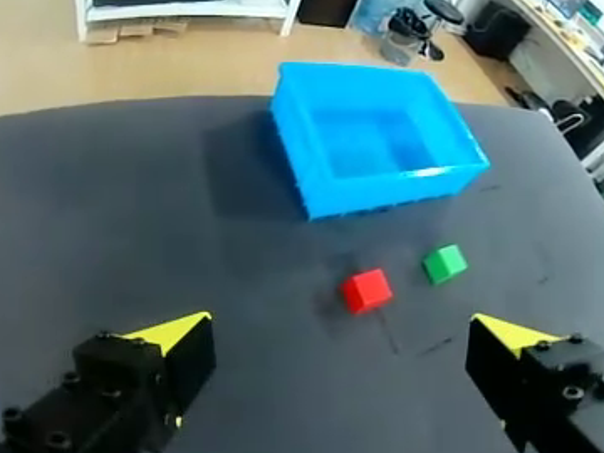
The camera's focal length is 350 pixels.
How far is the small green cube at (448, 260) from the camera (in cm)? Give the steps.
Actual size ≈ 4.3 cm
Opposite edges: (426, 272), (462, 254)
Apparent size = √((462 − 426)² + (272 − 254)²) = 40 px
Depth = focal length × actual size ÷ apparent size = 350 × 4.3 ÷ 40 = 37.6 cm
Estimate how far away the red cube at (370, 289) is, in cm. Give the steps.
Actual size ≈ 4.1 cm
Opposite edges: (344, 300), (386, 283)
Apparent size = √((386 − 344)² + (300 − 283)²) = 45 px
Depth = focal length × actual size ÷ apparent size = 350 × 4.1 ÷ 45 = 31.9 cm
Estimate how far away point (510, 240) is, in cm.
45.3
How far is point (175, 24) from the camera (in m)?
1.477
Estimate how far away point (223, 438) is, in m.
0.206
